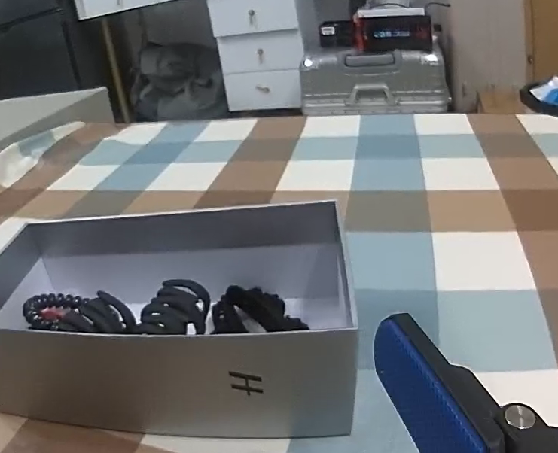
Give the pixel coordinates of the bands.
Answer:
(175, 306)

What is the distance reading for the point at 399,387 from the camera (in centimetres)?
10.3

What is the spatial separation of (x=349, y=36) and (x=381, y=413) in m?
1.43

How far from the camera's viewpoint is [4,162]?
1.585 ft

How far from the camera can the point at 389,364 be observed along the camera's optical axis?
10.9 centimetres

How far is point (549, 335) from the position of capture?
21.2 cm

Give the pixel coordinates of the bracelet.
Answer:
(50, 310)

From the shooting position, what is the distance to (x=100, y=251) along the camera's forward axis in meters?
0.25

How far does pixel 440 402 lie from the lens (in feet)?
0.28

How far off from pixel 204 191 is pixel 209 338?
0.27m

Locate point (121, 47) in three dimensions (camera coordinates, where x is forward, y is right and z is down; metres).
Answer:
(1.971, -0.720, -0.840)

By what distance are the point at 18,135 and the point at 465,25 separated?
137.8cm

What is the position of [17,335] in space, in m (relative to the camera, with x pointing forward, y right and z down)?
(0.164, -0.104, 0.048)

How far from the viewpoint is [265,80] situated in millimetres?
1699

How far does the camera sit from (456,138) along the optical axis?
44.7 cm

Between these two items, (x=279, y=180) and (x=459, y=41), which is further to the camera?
(x=459, y=41)

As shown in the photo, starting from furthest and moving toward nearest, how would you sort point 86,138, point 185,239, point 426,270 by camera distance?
point 86,138, point 426,270, point 185,239

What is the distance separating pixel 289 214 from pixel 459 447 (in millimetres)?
172

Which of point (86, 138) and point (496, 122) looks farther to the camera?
point (86, 138)
